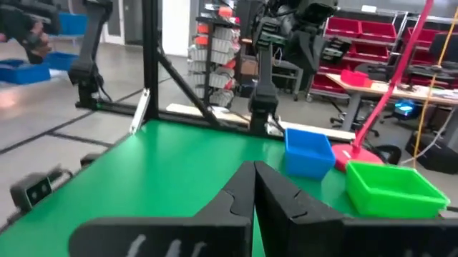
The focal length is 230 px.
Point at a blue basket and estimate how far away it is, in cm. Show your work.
Location: (310, 158)
Edges: (286, 151), (334, 159)
Apparent span = sqrt((334 - 286)^2 + (159 - 151)^2) = 49 px
Real span: about 11.4 cm
Depth = focal length * real span / apparent span = 230 * 11.4 / 49 = 53.5 cm
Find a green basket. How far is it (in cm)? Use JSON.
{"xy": [382, 203], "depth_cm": 43.6}
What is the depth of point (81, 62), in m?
0.740
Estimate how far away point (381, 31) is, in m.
3.779
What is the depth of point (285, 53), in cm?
43.5
